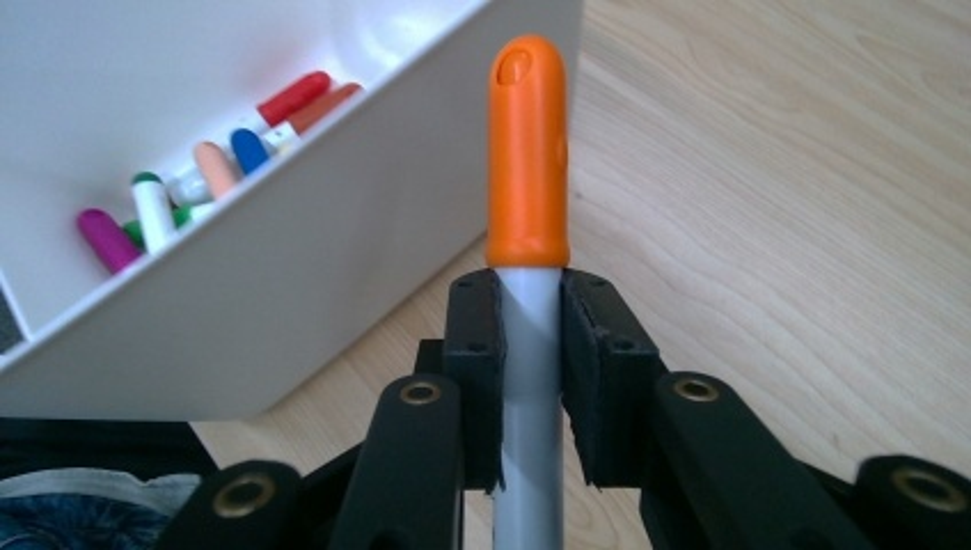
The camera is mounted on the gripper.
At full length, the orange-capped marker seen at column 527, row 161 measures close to 4.3 centimetres.
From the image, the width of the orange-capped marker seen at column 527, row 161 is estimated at 1.5 centimetres.
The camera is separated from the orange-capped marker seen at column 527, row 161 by 9.2 centimetres.
